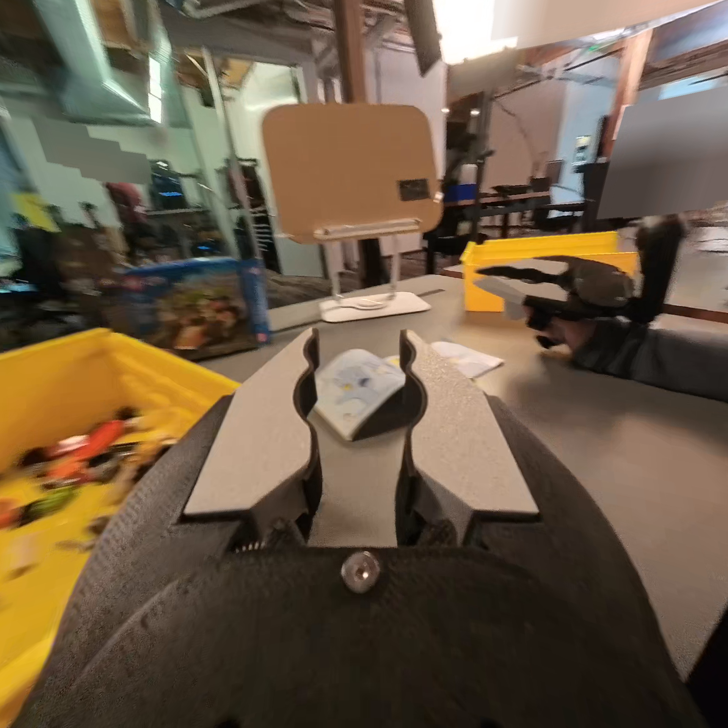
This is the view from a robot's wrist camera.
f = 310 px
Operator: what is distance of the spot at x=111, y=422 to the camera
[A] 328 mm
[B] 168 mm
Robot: [A] 328 mm
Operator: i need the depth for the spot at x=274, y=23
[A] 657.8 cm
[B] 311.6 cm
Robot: [B] 311.6 cm
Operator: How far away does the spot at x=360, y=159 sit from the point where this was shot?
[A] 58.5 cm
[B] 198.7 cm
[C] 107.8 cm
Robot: [A] 58.5 cm
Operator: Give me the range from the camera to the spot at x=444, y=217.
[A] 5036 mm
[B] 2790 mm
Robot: [B] 2790 mm
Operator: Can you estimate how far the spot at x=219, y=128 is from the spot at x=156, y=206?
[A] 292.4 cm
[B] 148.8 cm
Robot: [B] 148.8 cm
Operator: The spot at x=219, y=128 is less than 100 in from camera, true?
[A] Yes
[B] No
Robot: [B] No
